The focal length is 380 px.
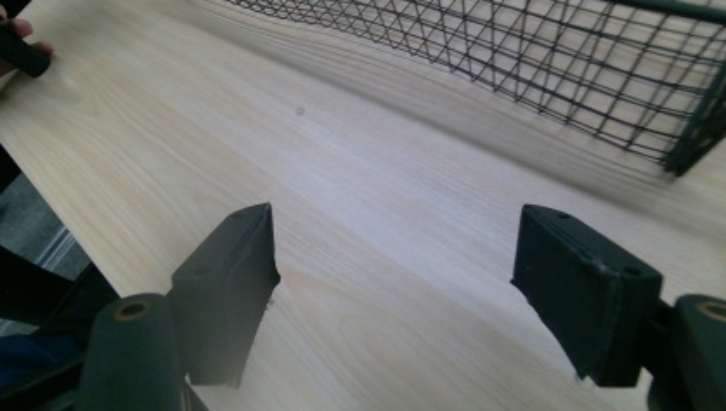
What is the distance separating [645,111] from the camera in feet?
0.551

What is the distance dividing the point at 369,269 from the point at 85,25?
1.216 ft

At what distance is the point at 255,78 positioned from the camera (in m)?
0.251

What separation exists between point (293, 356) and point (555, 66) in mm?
191

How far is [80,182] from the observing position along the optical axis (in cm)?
26.6

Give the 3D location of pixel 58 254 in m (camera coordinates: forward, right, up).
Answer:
(1.153, -0.944, -0.150)

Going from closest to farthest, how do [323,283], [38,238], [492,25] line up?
[323,283] < [492,25] < [38,238]

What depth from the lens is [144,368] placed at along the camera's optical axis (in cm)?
5.2

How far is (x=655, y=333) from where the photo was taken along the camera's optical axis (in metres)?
0.066

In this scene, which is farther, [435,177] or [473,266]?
[435,177]

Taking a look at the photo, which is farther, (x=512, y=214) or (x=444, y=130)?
(x=444, y=130)

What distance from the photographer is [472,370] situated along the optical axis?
15.2 centimetres

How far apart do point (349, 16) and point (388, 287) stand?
17.6cm

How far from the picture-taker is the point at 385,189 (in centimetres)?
19.2

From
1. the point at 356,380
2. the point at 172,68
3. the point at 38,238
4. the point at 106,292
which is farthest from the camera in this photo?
the point at 38,238

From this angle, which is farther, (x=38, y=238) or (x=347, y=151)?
(x=38, y=238)

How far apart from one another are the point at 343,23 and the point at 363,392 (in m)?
0.218

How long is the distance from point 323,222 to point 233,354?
0.125m

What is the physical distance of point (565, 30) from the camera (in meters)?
0.193

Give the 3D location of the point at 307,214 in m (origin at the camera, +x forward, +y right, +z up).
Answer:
(0.201, -0.030, -0.005)

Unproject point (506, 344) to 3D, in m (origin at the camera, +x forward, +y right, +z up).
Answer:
(0.152, 0.058, -0.056)

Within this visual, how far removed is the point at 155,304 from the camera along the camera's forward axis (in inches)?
2.57

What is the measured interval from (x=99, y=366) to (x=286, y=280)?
139 mm
